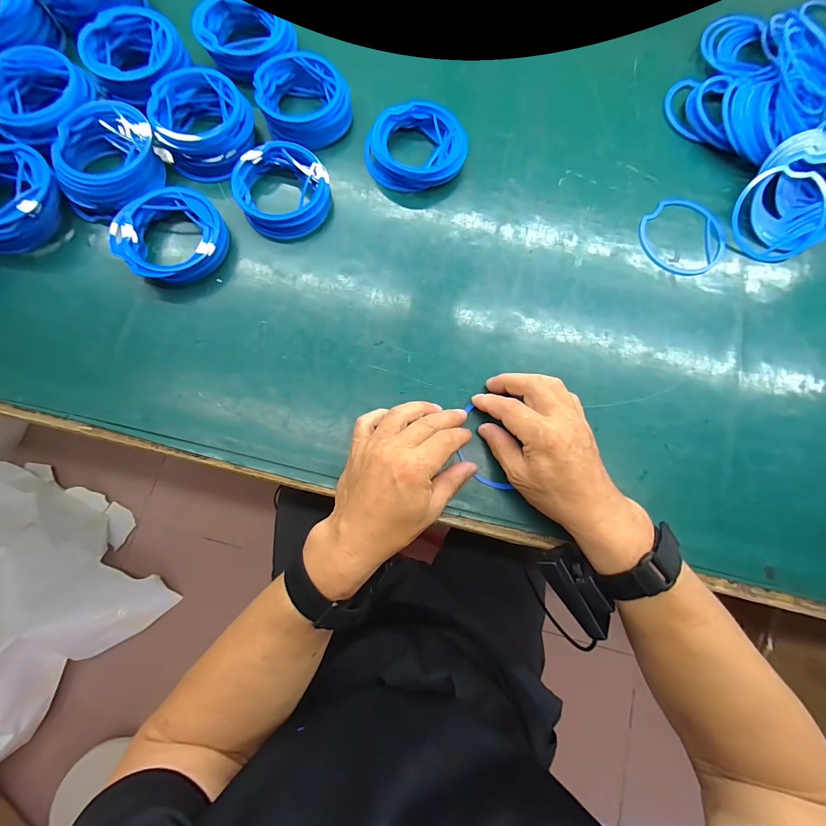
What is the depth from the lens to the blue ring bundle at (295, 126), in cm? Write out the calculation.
Edge pixels: (309, 51), (309, 149)
Actual size across the line of sight ≈ 11.0 cm
Size in pixels = 149 − 51 = 98 px
Focal length ≈ 350 px
Depth = focal length × actual size / size in pixels = 350 × 11.0 / 98 = 39.3 cm
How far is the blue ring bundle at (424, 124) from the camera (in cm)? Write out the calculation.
Edge pixels: (364, 146), (467, 146)
Actual size across the line of sight ≈ 11.6 cm
Size in pixels = 467 − 364 = 103 px
Depth = focal length × actual size / size in pixels = 350 × 11.6 / 103 = 39.4 cm
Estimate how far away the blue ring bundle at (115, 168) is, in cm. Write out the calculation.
Edge pixels: (76, 109), (133, 200)
Actual size across the line of sight ≈ 11.5 cm
Size in pixels = √((133 − 76)² + (200 − 109)²) = 107 px
Depth = focal length × actual size / size in pixels = 350 × 11.5 / 107 = 37.6 cm
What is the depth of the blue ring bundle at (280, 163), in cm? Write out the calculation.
Edge pixels: (280, 141), (280, 241)
Actual size across the line of sight ≈ 10.8 cm
Size in pixels = 241 − 141 = 100 px
Depth = focal length × actual size / size in pixels = 350 × 10.8 / 100 = 37.8 cm
